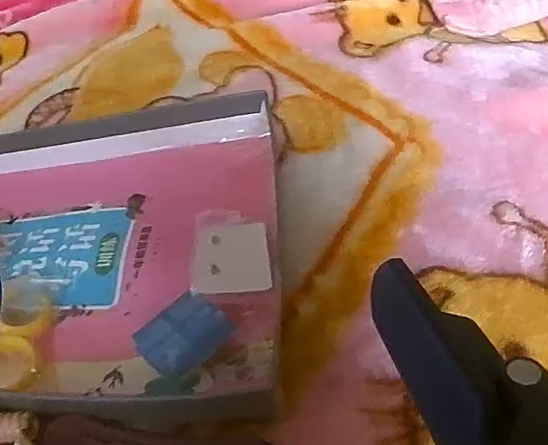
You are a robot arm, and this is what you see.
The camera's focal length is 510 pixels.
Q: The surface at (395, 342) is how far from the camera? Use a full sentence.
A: The depth at the surface at (395, 342) is 0.105 metres.
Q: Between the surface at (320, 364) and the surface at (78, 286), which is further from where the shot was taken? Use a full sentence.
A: Measured from the camera, the farther of the surface at (78, 286) and the surface at (320, 364) is the surface at (78, 286).
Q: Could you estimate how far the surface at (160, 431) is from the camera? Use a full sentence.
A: From the viewpoint of this photo, the surface at (160, 431) is 0.231 metres away.
